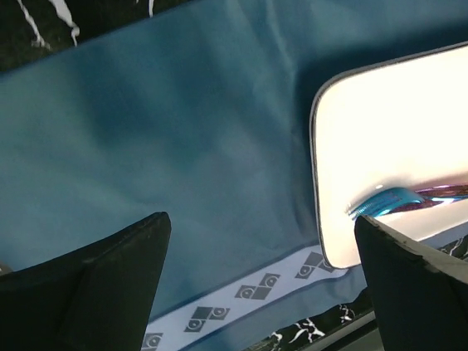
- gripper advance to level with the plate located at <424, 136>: 103 millimetres.
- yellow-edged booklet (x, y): Not in frame.
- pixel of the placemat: <167, 128>
